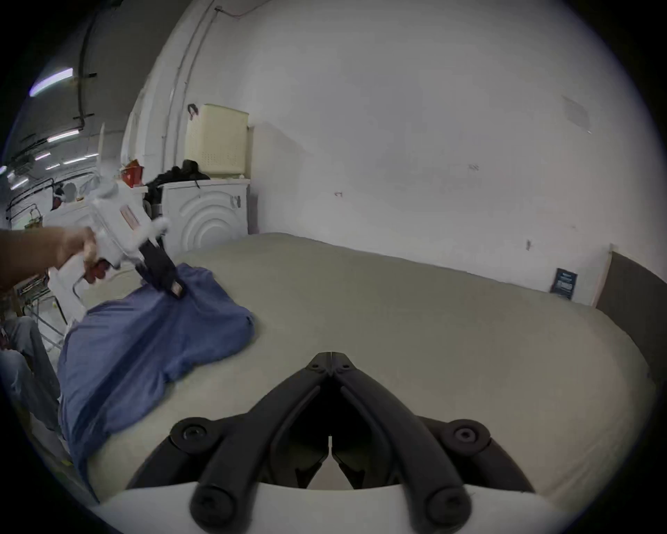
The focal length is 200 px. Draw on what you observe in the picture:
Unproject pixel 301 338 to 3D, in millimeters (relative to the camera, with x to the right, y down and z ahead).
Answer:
(-58, 127, 337)

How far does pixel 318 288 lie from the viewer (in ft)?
1.739

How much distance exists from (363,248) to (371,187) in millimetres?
314

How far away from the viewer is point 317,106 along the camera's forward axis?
2.897 feet

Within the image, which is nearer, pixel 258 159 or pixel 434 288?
pixel 434 288

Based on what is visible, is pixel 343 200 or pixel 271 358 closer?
pixel 271 358

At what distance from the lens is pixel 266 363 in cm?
27.4

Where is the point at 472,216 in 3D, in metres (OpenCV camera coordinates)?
(0.610, -0.225, 0.710)

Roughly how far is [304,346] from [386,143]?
0.916 meters

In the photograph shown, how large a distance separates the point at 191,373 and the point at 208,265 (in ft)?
1.639

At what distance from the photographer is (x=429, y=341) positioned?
13.24 inches

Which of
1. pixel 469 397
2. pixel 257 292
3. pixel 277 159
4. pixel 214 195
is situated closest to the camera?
pixel 469 397

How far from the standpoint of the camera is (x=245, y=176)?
3.985 ft

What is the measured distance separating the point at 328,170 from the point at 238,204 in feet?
1.949

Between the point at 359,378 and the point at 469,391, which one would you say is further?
the point at 469,391

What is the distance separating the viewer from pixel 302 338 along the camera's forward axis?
13.28 inches

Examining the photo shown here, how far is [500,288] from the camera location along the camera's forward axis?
1.906ft

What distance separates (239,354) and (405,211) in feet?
2.803

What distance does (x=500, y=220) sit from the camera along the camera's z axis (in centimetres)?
64.9

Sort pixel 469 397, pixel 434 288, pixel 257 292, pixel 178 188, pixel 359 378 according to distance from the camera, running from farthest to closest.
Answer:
pixel 178 188, pixel 434 288, pixel 257 292, pixel 469 397, pixel 359 378

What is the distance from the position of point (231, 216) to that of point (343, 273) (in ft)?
2.781

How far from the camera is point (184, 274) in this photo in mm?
529

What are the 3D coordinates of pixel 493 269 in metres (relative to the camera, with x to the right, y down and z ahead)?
(0.735, 0.009, 0.716)
